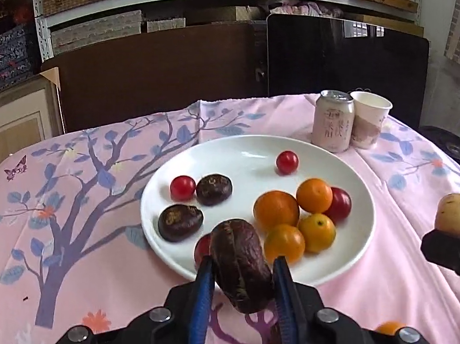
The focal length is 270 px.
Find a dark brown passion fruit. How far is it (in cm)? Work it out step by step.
Location: (241, 265)
Edge pixels: (216, 274), (264, 258)
Span in the image = sqrt((264 - 216)**2 + (274 - 258)**2) = 51 px
Real span ~ 2.1 cm
Distance = focal length * real span / span in the image = 270 * 2.1 / 51 = 11.1 cm
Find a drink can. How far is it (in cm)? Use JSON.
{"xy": [334, 120], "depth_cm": 38.1}
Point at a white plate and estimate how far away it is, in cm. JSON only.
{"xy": [247, 154], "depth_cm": 38.1}
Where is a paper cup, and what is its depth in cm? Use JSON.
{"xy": [369, 119], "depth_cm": 38.6}
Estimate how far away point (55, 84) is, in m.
0.80
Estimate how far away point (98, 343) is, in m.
0.07
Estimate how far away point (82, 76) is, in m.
0.86
